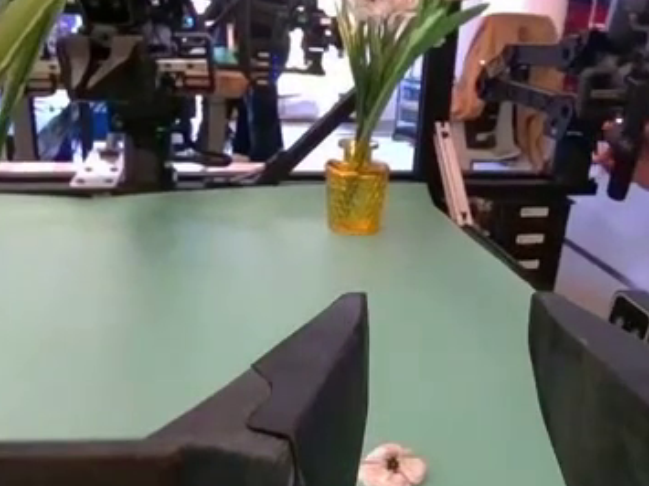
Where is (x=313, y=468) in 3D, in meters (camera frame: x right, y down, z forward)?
(-0.001, 0.025, 0.068)

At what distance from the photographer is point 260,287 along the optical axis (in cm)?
53.6

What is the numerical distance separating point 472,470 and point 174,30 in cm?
50.7

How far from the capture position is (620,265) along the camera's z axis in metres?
2.937

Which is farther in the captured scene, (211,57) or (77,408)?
(211,57)

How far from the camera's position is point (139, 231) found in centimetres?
64.3

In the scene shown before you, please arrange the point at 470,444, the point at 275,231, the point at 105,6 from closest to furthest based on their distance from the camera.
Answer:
the point at 470,444
the point at 105,6
the point at 275,231

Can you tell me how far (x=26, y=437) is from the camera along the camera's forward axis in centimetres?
35.6

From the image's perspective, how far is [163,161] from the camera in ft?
2.419

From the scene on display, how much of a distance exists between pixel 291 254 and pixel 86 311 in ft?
0.648

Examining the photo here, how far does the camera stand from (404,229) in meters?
0.689

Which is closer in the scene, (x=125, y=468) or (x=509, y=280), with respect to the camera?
(x=125, y=468)

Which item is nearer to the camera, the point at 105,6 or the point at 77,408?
the point at 77,408

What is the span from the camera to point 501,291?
0.547 metres

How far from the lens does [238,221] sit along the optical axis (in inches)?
26.78

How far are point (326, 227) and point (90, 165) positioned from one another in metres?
0.327

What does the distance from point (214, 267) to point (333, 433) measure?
0.507m

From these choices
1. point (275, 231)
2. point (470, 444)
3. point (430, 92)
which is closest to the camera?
point (470, 444)

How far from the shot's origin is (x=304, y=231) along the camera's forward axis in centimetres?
66.8

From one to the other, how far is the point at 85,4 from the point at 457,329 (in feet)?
1.482

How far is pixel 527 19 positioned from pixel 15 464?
2.690m

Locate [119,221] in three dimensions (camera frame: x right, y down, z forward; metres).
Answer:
(-0.216, -0.023, 0.661)

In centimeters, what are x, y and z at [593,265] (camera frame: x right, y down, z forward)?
(138.7, 11.9, 292.0)
